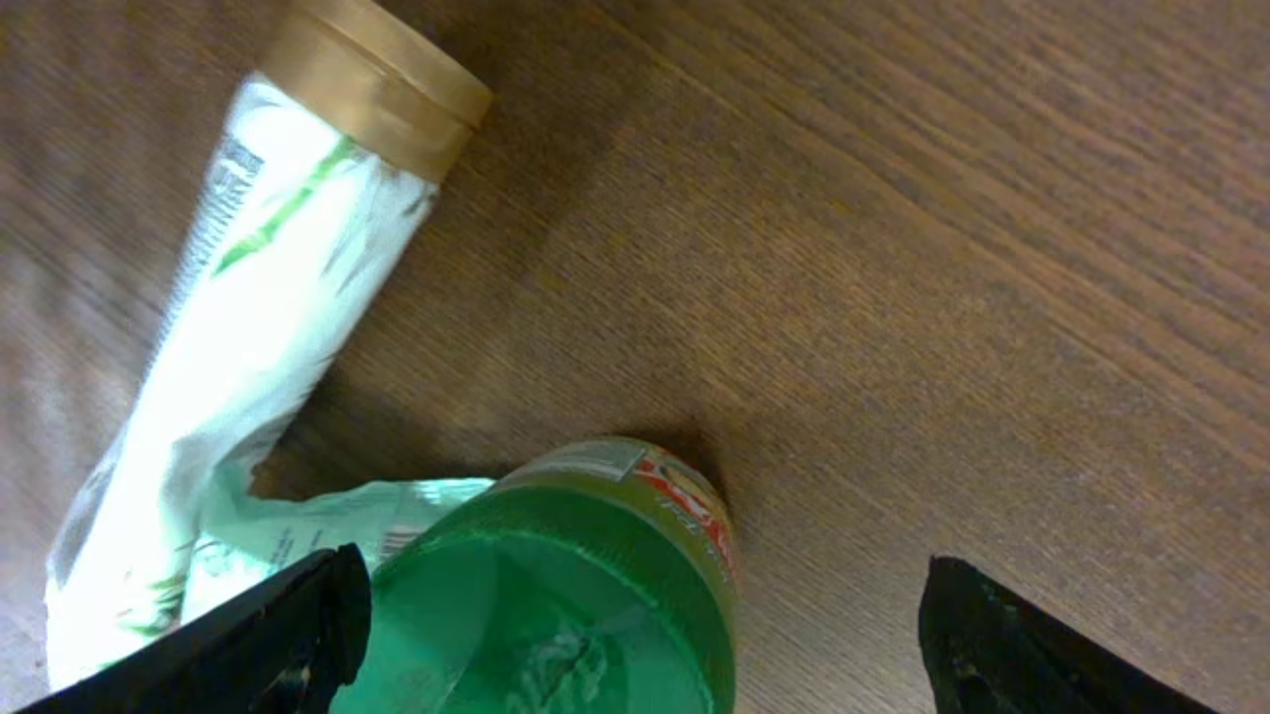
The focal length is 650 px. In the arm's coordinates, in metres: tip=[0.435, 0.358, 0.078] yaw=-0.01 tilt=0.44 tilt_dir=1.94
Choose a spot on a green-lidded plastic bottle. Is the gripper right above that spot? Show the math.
Green-lidded plastic bottle: at (552, 603)
Where the gripper would land: (627, 590)
Offset right in the image ≈ -0.010 m
Offset up in the image ≈ 0.000 m
Image right, in the arm's axes = (cos(yaw), sin(yaw)) = (cos(-0.01), sin(-0.01)) = (1.000, -0.010)
Image up, in the arm's axes = (-sin(yaw), cos(yaw)) = (0.010, 1.000)
Move = offset right × image right + offset up × image up = -0.010 × (1.000, -0.010) + 0.000 × (0.010, 1.000) = (-0.010, 0.000) m
Target = tip + move = (0.435, 0.358) + (-0.010, 0.000) = (0.425, 0.358) m
Distance to move = √((-0.010)² + 0.000²) = 0.010 m
Lined up (within 0.02 m)? 0.010 < 0.02, so yes
